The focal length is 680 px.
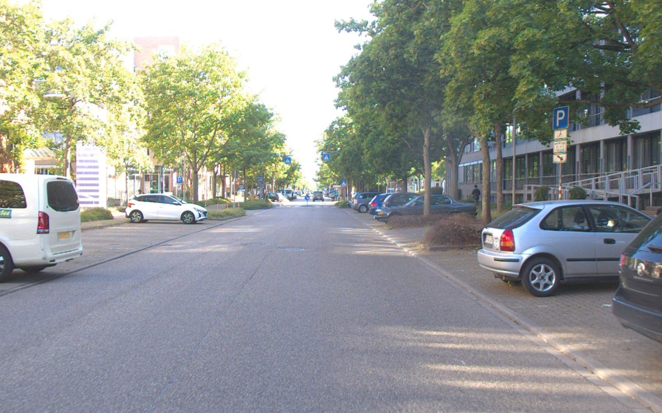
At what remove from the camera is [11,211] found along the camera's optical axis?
12.0 metres

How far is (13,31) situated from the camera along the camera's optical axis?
2482 cm

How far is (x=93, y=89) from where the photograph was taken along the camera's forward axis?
125 ft

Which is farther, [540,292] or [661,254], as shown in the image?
[540,292]

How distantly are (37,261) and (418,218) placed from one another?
1974 cm

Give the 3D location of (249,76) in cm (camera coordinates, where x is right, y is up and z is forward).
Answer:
(-489, 741, 4078)

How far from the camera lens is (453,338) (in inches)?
295

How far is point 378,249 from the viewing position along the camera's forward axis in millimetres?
19531

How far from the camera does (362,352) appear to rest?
22.0 ft

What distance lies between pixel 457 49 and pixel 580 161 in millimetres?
34011

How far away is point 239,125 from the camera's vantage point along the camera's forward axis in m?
39.9

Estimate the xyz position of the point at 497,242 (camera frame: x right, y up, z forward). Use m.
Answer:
(2.58, -0.53, 10.56)

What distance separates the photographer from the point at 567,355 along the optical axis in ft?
22.5

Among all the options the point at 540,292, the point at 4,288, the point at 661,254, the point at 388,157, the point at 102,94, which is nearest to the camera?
the point at 661,254

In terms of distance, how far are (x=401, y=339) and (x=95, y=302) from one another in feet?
16.1

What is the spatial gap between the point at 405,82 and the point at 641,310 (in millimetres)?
17438

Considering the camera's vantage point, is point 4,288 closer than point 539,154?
Yes

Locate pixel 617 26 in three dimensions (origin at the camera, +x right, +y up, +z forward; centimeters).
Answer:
(652, 391, 1539)

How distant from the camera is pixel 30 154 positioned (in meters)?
42.1

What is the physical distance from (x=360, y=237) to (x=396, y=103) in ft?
15.8

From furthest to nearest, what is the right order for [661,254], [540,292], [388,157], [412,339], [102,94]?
[388,157] → [102,94] → [540,292] → [412,339] → [661,254]

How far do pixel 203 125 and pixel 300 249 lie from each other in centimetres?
2163

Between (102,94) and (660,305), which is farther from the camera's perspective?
(102,94)
